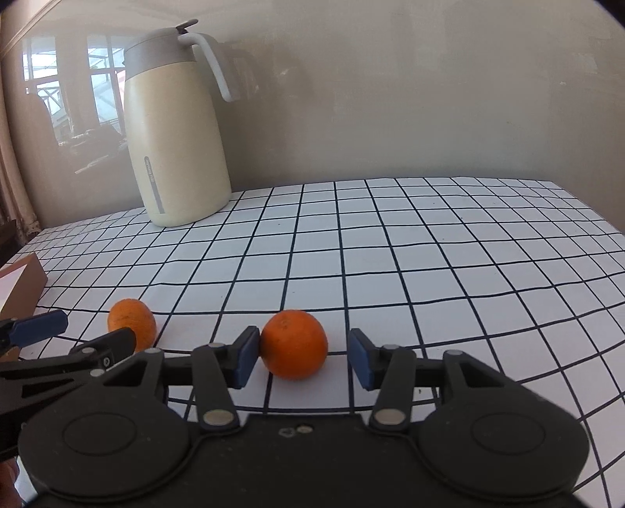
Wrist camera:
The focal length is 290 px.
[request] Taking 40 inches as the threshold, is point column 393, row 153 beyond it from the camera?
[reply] nope
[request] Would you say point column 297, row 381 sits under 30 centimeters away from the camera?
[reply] yep
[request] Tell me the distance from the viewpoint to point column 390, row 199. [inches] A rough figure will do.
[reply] 14 inches
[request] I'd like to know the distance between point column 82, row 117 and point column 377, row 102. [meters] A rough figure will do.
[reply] 0.56 meters
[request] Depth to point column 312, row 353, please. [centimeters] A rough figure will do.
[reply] 13 centimeters
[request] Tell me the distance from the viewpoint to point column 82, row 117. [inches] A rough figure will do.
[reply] 16 inches
